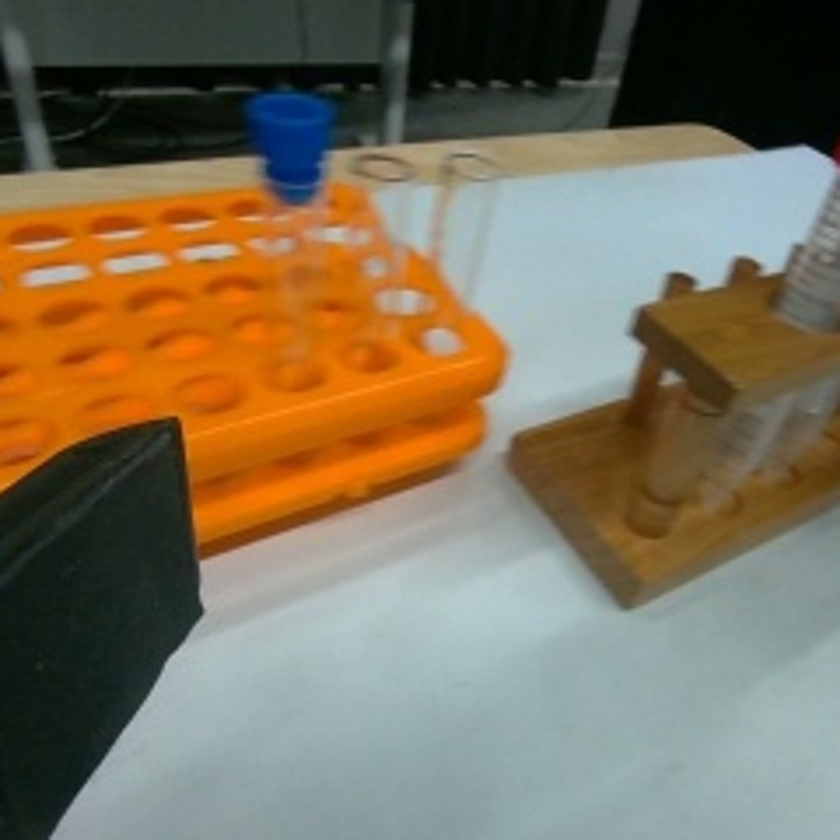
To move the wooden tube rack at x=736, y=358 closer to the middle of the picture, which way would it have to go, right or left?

Left.

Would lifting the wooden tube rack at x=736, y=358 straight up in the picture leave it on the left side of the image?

No.

